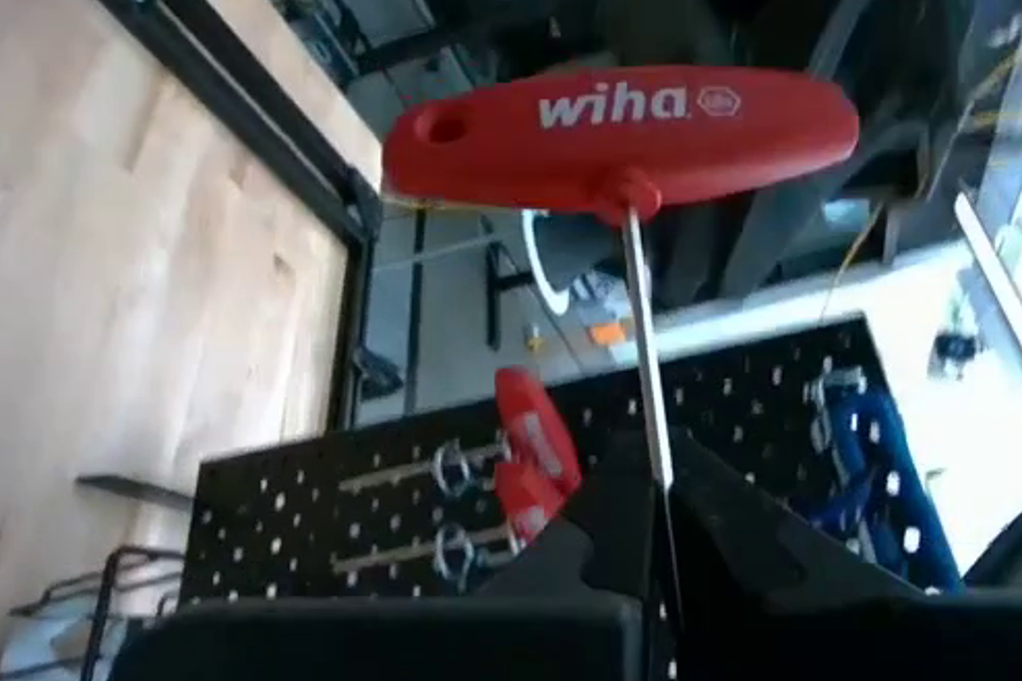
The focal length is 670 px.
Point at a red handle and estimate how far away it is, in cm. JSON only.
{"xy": [603, 141], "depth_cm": 10.1}
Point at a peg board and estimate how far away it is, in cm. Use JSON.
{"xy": [276, 522], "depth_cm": 38.1}
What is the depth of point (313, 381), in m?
0.592
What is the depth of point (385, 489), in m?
0.365
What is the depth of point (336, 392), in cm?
60.8
